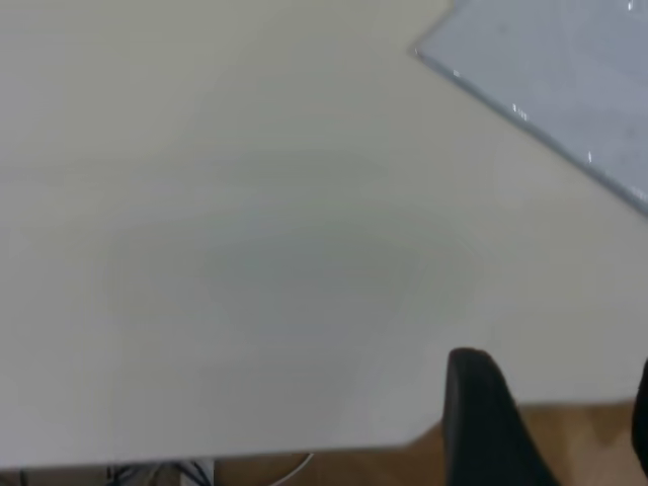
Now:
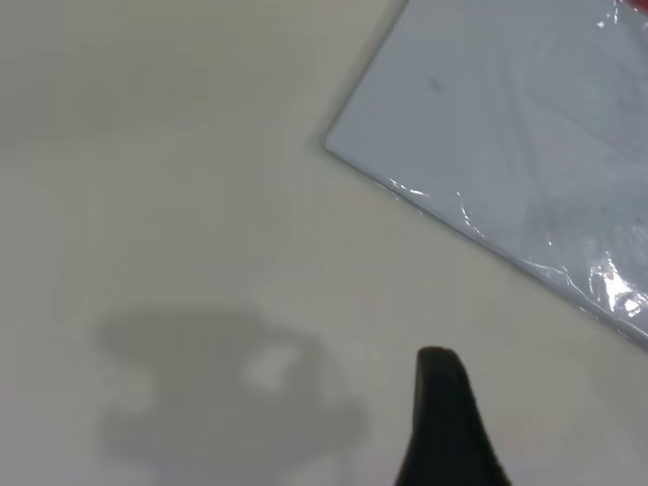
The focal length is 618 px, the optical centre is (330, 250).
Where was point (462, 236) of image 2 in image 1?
[509, 123]
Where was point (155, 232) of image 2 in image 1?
[288, 85]
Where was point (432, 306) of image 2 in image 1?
[478, 164]
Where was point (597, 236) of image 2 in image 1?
[621, 140]
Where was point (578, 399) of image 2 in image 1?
[592, 250]
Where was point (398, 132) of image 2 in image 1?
[469, 52]
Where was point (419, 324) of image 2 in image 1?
[466, 174]
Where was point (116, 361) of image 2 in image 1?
[246, 154]
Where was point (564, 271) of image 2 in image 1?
[590, 159]
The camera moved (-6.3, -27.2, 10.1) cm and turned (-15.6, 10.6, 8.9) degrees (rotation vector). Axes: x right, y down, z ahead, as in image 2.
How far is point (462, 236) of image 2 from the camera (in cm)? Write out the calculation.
Match in image 1: (509, 123)
Lens distortion: small
Corrected for the turn = (509, 123) rotated by (15.6, -10.6, -8.9) degrees = (365, -80)
Parallax in y = -80 - 236 = -316 px
Pixels from centre = -80 - 250 = -330 px
Depth = (focal length × move down - pixels from centre × move ahead) / parallax = (618 × (-27.2) - (-330) × 10.1) / (-316) = (-16809.6 - (-3333)) / (-316) = -13476.6 / (-316) = 42.6 cm
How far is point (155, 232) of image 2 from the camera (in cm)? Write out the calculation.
Match in image 1: (288, 85)
Lens distortion: small
Corrected for the turn = (288, 85) rotated by (15.6, -10.6, -8.9) degrees = (113, -105)
Parallax in y = -105 - 232 = -337 px
Pixels from centre = -105 - 250 = -355 px
Depth = (focal length × move down - pixels from centre × move ahead) / parallax = (618 × (-27.2) - (-355) × 10.1) / (-337) = (-16809.6 - (-3585.5)) / (-337) = -13224.1 / (-337) = 39.2 cm
